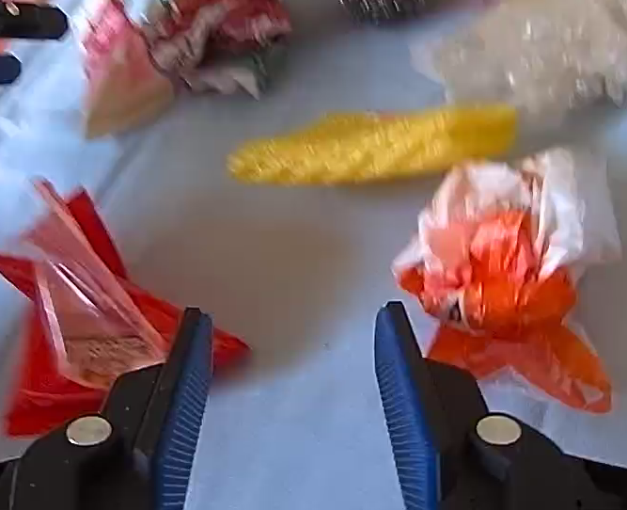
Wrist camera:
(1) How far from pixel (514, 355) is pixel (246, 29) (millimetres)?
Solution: 168 mm or so.
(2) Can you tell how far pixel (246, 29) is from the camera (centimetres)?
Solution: Maybe 22.5 cm.
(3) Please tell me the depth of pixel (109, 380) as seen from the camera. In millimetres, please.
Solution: It's roughly 173 mm from the lens.
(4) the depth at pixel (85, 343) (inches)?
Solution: 7.0 in, roughly.
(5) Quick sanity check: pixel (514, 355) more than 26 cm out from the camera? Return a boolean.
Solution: false
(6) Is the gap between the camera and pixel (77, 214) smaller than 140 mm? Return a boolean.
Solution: false
